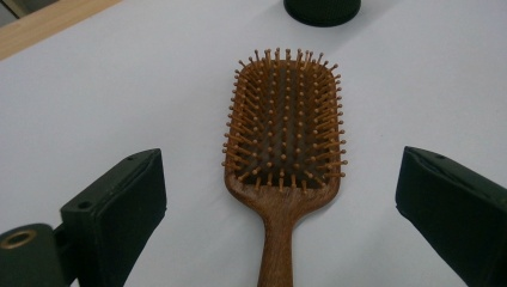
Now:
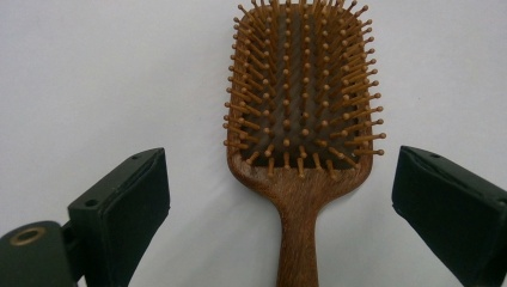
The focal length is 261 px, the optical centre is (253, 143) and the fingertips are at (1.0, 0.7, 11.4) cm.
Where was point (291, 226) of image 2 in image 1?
[272, 232]
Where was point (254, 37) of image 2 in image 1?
[249, 85]
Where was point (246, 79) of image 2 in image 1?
[242, 116]
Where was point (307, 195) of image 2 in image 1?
[286, 208]
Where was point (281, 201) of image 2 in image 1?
[265, 212]
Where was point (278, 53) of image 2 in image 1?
[267, 97]
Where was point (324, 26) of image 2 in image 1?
[302, 79]
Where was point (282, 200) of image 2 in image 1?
[266, 211]
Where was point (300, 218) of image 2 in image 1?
[280, 225]
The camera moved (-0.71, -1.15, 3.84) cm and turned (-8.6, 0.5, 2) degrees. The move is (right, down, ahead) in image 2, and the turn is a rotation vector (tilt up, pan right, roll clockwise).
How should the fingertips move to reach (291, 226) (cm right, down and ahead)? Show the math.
Same point in image 1: (272, 232)
Lens distortion: small
Corrected for the turn = (272, 232) rotated by (8.6, -0.5, -2) degrees = (271, 189)
Disparity in y = 189 - 226 = -37 px
Pixels from centre = 189 - 143 = 46 px
Depth = (focal length * move down - pixels from centre * move ahead) / disparity = (261 * (-1.15) - 46 * 3.84) / (-37) = (-300.15 - 176.64) / (-37) = -476.79 / (-37) = 12.9 cm
Right of the camera = (x - centre x) * depth / focal length = (291 - 253) * 12.9 / 261 = 1.9 cm
Down from the camera = (y - centre y) * depth / focal length = (226 - 143) * 12.9 / 261 = 4.1 cm
Offset = (right, down, depth) - fingertips = (1.9, 4.1, 12.9) - (1.0, 0.7, 11.4) = (0.9, 3.4, 1.5) cm
Between the fingers? no
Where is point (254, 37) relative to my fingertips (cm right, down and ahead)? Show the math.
Same point in image 1: (249, 85)
Lens distortion: small
Corrected for the turn = (249, 85) rotated by (8.6, -0.5, -2) degrees = (244, 42)
Disparity in x = 244 - 254 = -10 px
Pixels from centre = 244 - 253 = -9 px
Depth = (focal length * move right - pixels from centre * move ahead) / disparity = (261 * (-0.71) - (-9) * 3.84) / (-10) = (-185.31 - (-34.56)) / (-10) = -150.75 / (-10) = 15.1 cm
Right of the camera = (x - centre x) * depth / focal length = (254 - 253) * 15.1 / 261 = 0.1 cm
Down from the camera = (y - centre y) * depth / focal length = (37 - 143) * 15.1 / 261 = -6.1 cm
Offset = (right, down, depth) - fingertips = (0.1, -6.1, 15.1) - (1.0, 0.7, 11.4) = (-0.9, -6.8, 3.7) cm
Between the fingers? no
